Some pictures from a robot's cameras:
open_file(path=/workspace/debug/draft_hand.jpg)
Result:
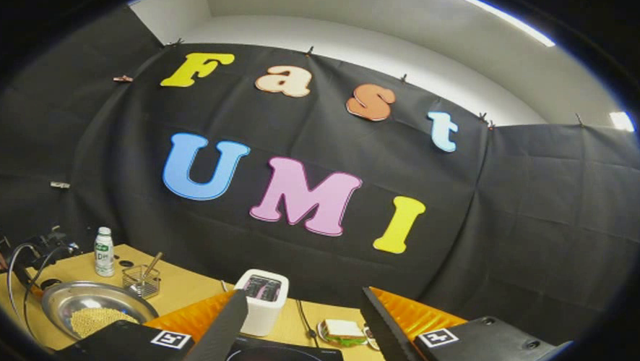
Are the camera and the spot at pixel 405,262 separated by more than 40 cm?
yes
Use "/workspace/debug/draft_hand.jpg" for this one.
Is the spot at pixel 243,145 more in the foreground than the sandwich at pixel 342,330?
no
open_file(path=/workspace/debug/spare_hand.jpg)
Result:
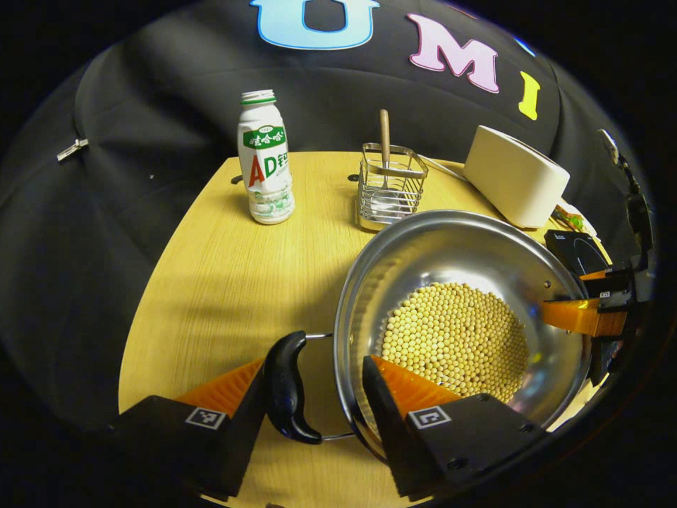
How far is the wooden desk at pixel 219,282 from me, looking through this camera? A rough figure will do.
21 cm
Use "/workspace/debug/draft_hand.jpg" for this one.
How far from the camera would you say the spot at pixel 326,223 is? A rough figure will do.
76 cm
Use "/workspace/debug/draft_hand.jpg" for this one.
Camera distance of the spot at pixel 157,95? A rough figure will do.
67 cm
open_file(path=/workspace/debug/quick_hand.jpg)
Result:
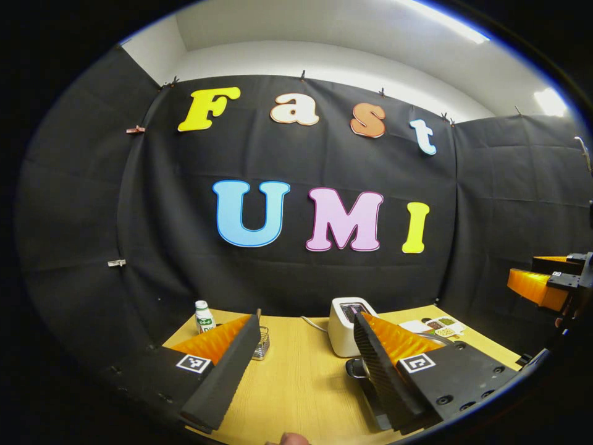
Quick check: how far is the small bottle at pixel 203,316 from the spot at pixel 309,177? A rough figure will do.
75 cm
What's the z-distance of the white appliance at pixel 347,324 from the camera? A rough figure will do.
49 cm
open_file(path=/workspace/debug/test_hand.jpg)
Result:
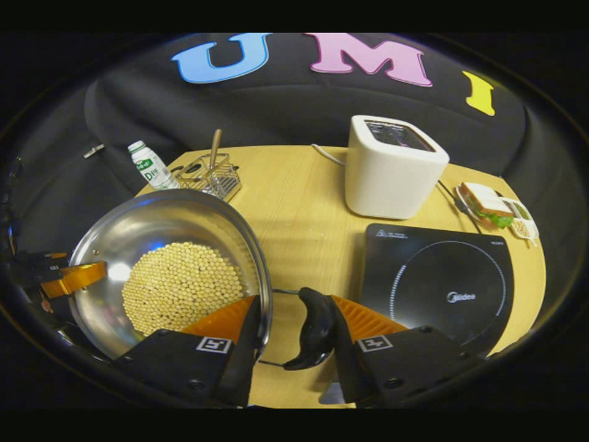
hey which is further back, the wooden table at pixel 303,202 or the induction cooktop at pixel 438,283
the wooden table
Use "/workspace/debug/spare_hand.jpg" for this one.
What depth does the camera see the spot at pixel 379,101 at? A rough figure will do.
48 cm
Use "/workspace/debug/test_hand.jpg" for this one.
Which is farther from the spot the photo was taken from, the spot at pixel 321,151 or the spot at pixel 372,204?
the spot at pixel 321,151
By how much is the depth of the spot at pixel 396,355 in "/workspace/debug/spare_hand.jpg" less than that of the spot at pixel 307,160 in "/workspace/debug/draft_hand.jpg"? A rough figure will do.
60 cm
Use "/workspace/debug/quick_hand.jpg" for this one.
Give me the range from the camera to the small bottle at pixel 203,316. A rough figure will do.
48 cm
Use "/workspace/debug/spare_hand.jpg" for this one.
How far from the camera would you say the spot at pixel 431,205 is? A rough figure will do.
37 cm
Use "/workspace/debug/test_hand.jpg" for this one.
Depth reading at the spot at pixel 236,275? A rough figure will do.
18 cm
